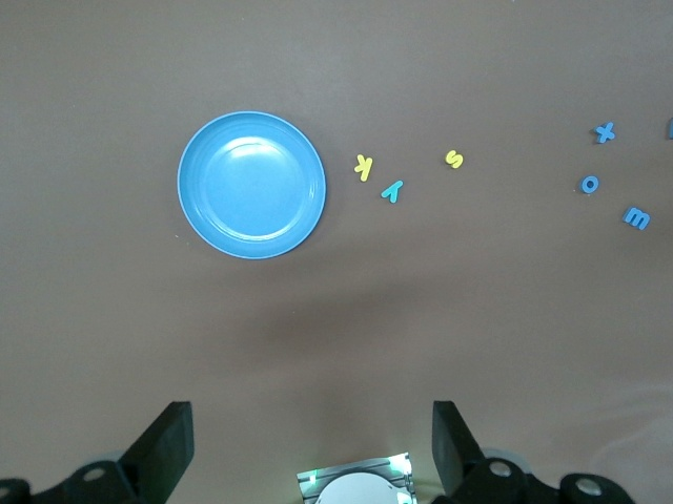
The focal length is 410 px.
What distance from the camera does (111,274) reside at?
0.590 m

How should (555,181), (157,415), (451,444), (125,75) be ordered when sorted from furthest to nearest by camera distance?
1. (157,415)
2. (555,181)
3. (125,75)
4. (451,444)

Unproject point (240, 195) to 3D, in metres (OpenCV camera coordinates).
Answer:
(-0.139, -0.085, 0.569)

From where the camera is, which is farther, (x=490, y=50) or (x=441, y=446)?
(x=490, y=50)

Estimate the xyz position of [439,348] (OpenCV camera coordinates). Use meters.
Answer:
(0.159, 0.146, 0.651)

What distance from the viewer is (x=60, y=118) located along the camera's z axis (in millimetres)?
536

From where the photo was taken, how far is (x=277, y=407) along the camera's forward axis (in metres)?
0.659

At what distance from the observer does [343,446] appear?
0.684 metres

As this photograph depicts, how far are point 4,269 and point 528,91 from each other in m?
0.784

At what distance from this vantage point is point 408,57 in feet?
1.789

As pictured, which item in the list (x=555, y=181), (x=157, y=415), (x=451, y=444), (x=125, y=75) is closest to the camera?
(x=451, y=444)

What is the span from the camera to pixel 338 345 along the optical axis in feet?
2.097

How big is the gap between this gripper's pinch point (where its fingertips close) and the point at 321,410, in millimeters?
535

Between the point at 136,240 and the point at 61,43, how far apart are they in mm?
266

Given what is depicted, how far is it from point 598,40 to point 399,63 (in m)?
0.280

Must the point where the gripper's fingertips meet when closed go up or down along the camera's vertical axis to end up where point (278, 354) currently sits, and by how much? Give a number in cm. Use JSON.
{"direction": "down", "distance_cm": 9.1}

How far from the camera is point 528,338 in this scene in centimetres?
65.8

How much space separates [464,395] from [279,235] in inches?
15.88

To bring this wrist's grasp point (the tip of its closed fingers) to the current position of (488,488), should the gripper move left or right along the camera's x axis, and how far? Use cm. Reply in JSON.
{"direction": "right", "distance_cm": 4.6}

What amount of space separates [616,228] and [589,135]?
5.95 inches

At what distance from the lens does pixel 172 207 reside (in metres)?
0.573

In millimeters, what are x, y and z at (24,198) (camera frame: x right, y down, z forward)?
(-435, -80, 557)

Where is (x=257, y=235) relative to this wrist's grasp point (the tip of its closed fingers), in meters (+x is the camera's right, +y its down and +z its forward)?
(-0.108, -0.092, 0.419)

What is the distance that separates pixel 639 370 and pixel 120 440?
2.860ft

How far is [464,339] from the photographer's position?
0.651m

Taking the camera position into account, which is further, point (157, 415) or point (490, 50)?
point (157, 415)

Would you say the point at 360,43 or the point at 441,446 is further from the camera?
the point at 360,43
